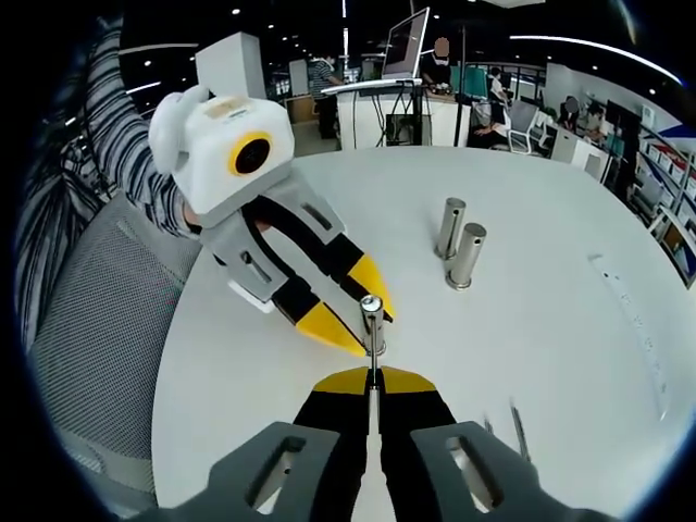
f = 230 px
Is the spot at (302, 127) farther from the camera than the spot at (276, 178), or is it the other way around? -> spot at (302, 127)
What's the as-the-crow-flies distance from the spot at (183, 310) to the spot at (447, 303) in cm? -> 28.5
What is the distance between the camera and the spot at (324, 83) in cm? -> 269.1
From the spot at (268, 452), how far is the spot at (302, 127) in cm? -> 516.5
